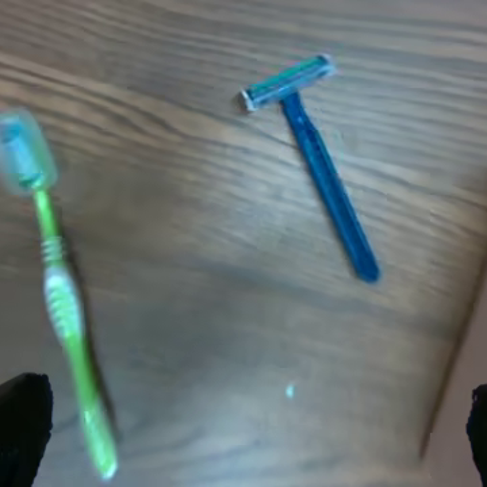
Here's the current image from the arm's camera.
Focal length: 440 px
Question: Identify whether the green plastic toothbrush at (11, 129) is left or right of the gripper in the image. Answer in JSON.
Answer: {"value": "left"}

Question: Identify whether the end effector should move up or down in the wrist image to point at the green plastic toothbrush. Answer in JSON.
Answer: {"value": "up"}

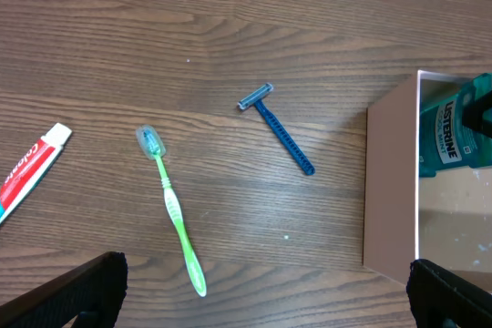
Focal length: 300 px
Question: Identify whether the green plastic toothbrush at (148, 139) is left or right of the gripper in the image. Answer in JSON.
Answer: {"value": "left"}

